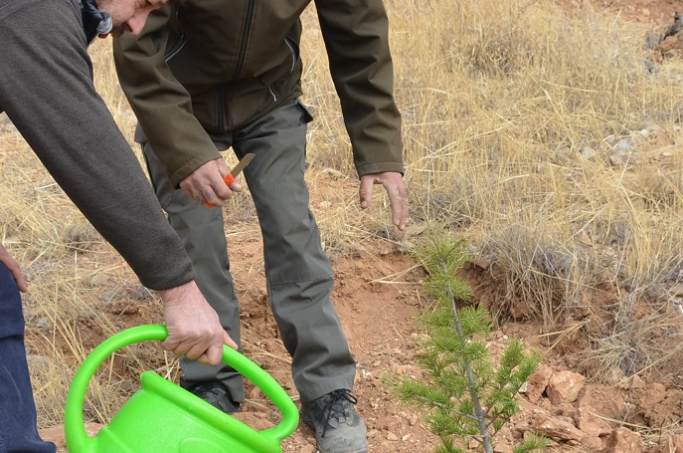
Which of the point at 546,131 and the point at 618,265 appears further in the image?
the point at 546,131

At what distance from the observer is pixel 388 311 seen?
11.5 feet

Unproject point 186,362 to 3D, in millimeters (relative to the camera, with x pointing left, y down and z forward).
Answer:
(450, 396, 2854)

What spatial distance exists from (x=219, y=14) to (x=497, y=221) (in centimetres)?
154

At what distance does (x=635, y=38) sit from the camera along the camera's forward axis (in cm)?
603

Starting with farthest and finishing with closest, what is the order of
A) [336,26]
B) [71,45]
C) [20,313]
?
1. [336,26]
2. [20,313]
3. [71,45]

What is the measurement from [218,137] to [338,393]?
2.64ft

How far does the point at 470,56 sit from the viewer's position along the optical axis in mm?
5446

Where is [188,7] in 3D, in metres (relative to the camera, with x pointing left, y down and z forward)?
(0.39, -0.56, 2.60)

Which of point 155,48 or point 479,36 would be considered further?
point 479,36

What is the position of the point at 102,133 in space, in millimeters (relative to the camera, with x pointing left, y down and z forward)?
(418, -160, 1761)

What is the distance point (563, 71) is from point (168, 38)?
2.94 m

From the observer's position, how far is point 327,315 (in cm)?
283

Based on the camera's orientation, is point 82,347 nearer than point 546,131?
Yes

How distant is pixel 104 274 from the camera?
12.1 ft

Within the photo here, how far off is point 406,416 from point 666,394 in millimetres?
783

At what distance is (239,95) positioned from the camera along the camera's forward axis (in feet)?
9.17

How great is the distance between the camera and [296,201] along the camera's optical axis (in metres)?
2.83

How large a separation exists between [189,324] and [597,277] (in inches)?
76.2

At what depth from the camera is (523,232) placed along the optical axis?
11.6ft

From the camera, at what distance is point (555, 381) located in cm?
306

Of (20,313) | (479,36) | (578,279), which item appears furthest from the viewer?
(479,36)

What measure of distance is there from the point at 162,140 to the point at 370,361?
3.75 ft
